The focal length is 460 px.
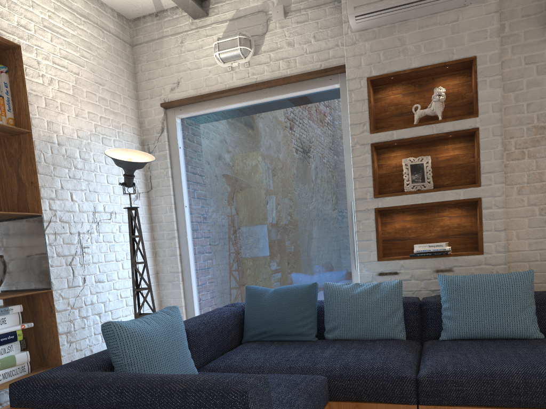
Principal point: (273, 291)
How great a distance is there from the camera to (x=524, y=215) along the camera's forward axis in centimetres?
309

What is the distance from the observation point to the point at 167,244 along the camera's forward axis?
4.04 meters

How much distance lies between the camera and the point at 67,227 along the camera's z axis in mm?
3154

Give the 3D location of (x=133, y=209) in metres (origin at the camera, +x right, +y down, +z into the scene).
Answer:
(-0.97, -0.57, 3.24)

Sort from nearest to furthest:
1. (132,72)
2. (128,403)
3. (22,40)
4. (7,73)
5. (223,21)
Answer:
(128,403)
(7,73)
(22,40)
(223,21)
(132,72)

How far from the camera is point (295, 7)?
3427 millimetres

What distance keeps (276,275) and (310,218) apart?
54 cm

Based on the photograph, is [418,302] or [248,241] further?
[248,241]

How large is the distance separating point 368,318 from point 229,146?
1.91 metres

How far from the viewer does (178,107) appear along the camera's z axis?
12.7 feet

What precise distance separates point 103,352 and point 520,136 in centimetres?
288

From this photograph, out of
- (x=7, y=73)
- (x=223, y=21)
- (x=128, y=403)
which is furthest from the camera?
(x=223, y=21)

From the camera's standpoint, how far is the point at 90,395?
1.63 meters

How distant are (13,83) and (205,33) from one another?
1.81 m

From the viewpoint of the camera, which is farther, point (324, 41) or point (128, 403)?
point (324, 41)

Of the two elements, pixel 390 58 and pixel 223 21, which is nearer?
pixel 390 58

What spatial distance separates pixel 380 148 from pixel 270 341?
1577 millimetres

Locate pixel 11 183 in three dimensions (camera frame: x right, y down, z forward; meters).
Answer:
(-1.39, -0.57, 2.48)

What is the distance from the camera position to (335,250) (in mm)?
3646

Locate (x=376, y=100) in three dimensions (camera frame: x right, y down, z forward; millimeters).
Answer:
(736, -1358, 3316)

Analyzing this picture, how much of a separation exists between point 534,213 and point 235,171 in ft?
7.32

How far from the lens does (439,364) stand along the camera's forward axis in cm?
231

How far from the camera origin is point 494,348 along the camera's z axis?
246 centimetres
